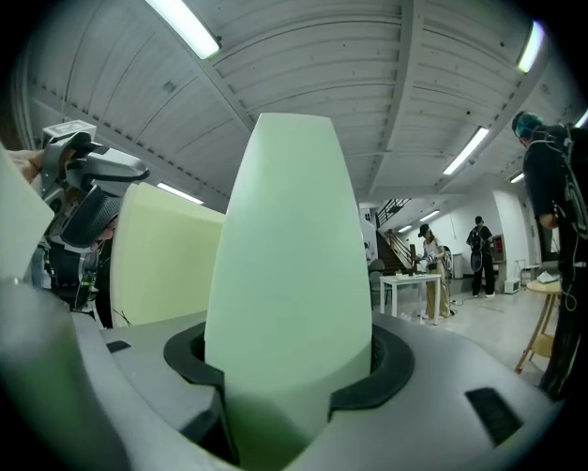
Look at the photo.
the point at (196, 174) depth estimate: 263.2 cm
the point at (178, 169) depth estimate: 234.3 cm
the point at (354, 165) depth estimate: 262.4 cm
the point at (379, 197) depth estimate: 343.4 cm
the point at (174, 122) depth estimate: 132.7 cm
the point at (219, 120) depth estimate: 151.6 cm
